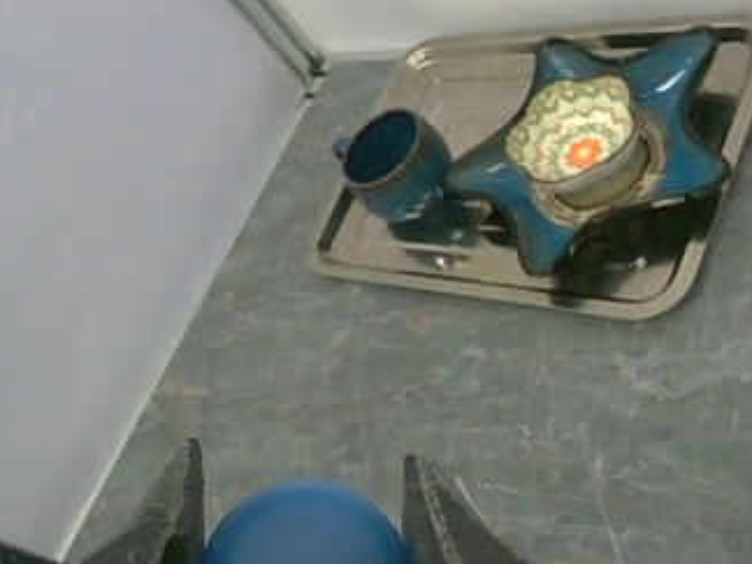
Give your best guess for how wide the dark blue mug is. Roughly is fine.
86 mm
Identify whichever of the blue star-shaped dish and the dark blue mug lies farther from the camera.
the dark blue mug
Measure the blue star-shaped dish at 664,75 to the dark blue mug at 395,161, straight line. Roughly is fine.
224 mm
